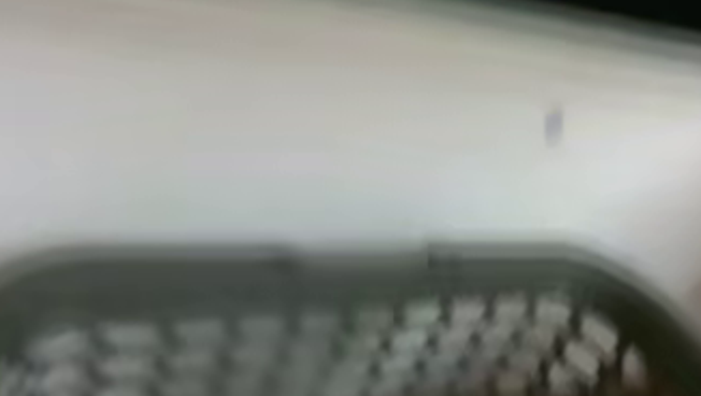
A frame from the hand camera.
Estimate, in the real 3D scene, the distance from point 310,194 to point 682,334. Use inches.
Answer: 10.1 in
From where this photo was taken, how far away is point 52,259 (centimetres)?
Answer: 31.8 cm
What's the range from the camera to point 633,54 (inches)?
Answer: 20.3 in
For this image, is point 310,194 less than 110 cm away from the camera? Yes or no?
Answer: Yes
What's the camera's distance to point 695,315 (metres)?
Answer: 0.799 m
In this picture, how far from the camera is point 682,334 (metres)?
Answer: 0.452 m
